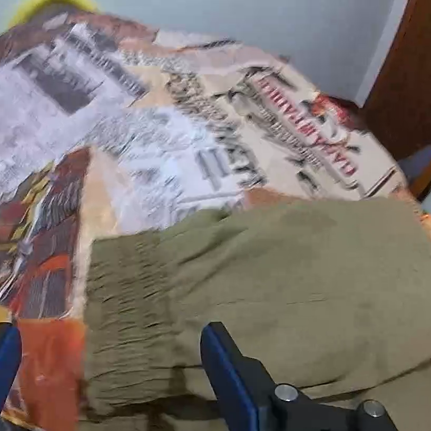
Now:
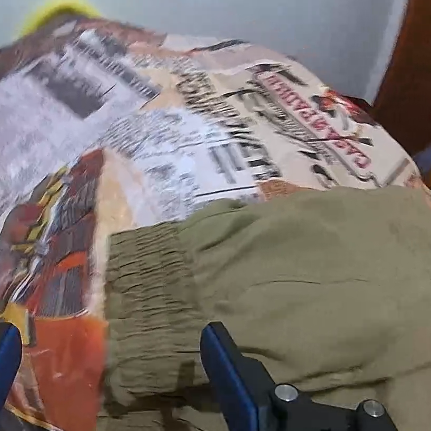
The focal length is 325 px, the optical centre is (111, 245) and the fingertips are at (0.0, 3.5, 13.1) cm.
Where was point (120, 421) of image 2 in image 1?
[100, 426]
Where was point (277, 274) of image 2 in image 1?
[255, 291]
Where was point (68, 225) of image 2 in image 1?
[52, 225]
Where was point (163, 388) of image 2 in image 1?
[139, 399]
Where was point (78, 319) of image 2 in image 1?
[60, 322]
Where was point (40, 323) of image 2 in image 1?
[23, 325]
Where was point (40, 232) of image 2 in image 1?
[24, 231]
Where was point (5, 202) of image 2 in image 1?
out of view
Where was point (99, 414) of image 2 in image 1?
[80, 419]
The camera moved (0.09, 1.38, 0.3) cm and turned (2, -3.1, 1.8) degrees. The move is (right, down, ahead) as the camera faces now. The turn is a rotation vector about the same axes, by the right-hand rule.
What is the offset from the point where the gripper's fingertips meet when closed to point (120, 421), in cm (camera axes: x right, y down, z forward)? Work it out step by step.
Match in image 1: (100, 426)
Lens distortion: too large to triangulate
Depth by eye ≈ 16.7 cm
Right of the camera ≈ 0.5 cm
Down from the camera ≈ 10.1 cm
From the fingertips = (right, down, depth) - fingertips = (0.5, 10.1, 16.7) - (0.0, 3.5, 13.1) = (0.5, 6.6, 3.6) cm
Between the fingers? no
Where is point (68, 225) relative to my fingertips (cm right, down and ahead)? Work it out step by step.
Match in image 1: (52, 225)
Lens distortion: small
Corrected for the turn = (52, 225) rotated by (-2, 3.1, -1.8) degrees = (70, 238)
Parallax in y = 238 - 225 = 13 px
Pixels from centre = 238 - 245 = -7 px
Depth = (focal length × move down - pixels from centre × move ahead) / parallax = (325 × 1.38 - (-7) × 0.3) / 13 = (448.5 - (-2.1)) / 13 = 450.6 / 13 = 34.7 cm
Right of the camera = (x - centre x) × depth / focal length = (68 - 111) × 34.7 / 325 = -4.6 cm
Down from the camera = (y - centre y) × depth / focal length = (225 - 245) × 34.7 / 325 = -2.1 cm
From the fingertips = (right, down, depth) - fingertips = (-4.6, -2.1, 34.7) - (0.0, 3.5, 13.1) = (-4.6, -5.6, 21.6) cm
Between the fingers? no
